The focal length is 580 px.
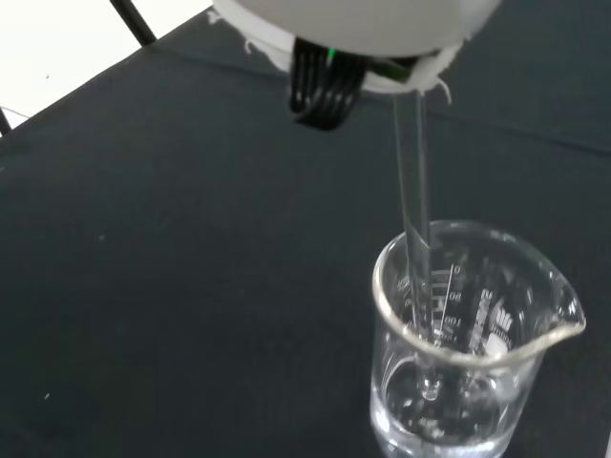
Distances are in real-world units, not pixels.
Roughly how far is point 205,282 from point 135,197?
0.334 ft

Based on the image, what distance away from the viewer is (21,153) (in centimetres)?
45.2

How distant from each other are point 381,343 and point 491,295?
59mm

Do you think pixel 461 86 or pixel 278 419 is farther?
pixel 461 86

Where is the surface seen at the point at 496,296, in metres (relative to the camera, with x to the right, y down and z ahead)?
(0.079, 0.028, 0.244)

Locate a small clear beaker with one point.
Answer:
(463, 344)

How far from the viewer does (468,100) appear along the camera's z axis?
1.583ft

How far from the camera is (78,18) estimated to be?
7.935 ft

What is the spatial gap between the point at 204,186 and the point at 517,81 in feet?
0.931

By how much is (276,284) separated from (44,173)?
0.687ft

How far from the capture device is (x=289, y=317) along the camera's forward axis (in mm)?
325

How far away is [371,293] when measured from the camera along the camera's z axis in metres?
0.335

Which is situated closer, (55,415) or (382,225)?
(55,415)

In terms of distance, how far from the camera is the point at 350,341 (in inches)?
12.25

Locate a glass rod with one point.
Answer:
(415, 219)

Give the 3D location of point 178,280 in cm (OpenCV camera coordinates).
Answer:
(-7.8, 3.0, 34.8)

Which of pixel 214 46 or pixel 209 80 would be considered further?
pixel 214 46

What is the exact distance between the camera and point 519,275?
0.749ft

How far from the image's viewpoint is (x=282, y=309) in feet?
1.079
